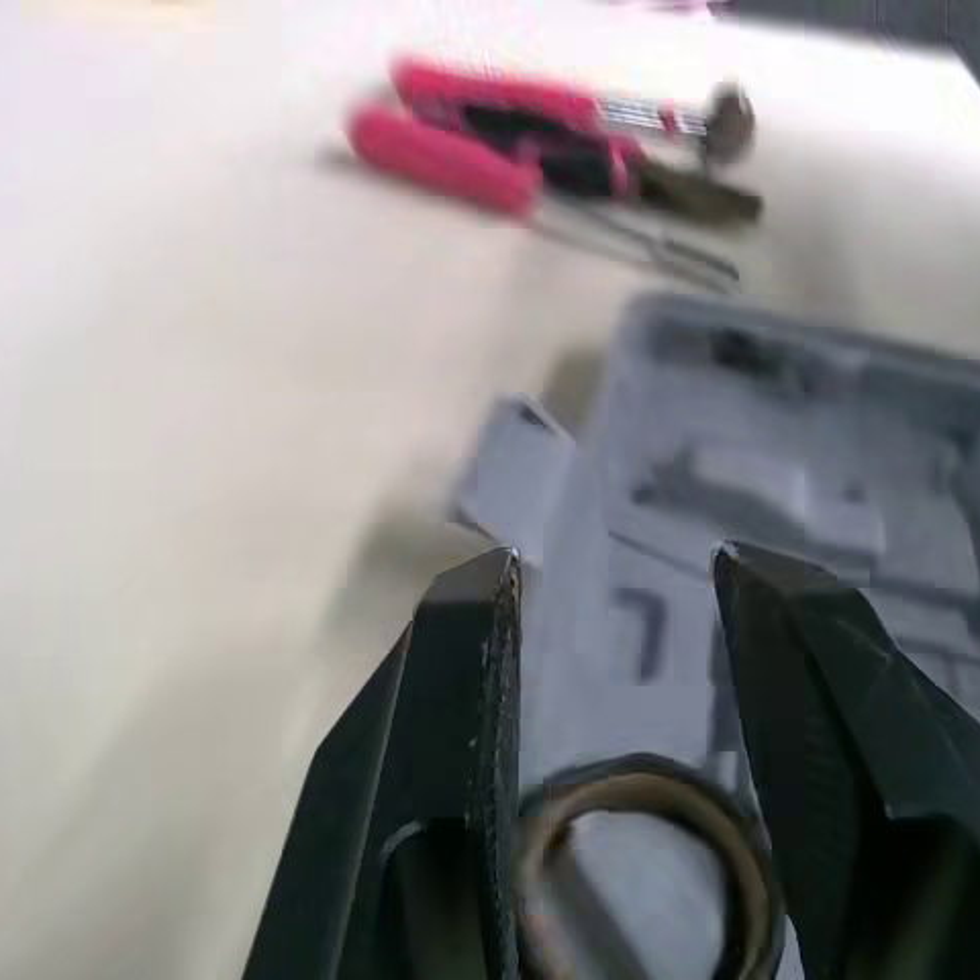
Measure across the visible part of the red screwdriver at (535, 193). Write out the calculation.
Physical span: about 17.0 cm
Endpoints: (350, 127), (731, 264)
Span in the image = sqrt((731 - 350)^2 + (264 - 127)^2) = 405 px
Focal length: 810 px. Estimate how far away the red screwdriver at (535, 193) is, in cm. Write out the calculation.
Depth = focal length * physical span / span in the image = 810 * 17.0 / 405 = 34.0 cm
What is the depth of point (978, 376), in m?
0.23
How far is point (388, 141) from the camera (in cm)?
33.2
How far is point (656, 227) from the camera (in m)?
0.33
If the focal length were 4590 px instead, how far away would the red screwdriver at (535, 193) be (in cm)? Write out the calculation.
Depth = focal length * physical span / span in the image = 4590 * 17.0 / 405 = 192.7 cm
